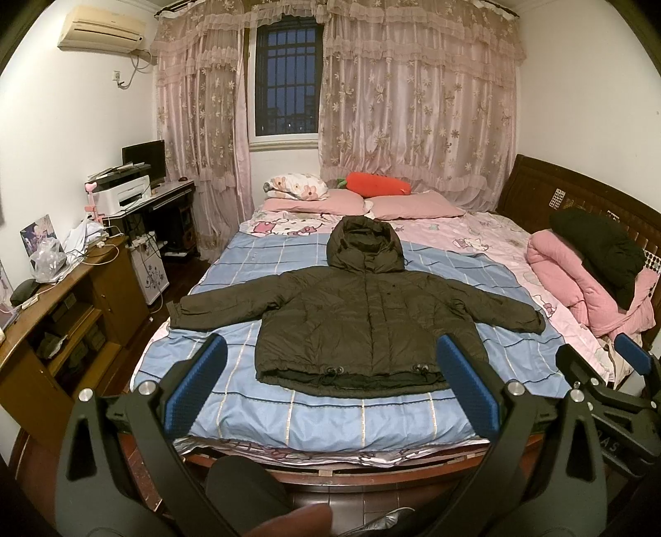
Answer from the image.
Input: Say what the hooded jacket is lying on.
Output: The hooded jacket is lying on the bed.
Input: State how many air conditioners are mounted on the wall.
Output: One air conditioner
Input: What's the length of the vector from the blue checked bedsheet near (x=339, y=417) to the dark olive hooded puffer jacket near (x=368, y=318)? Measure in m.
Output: Around 0.322 m.
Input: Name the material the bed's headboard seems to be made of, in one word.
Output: Wood
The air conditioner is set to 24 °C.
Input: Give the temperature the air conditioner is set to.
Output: 24 °C
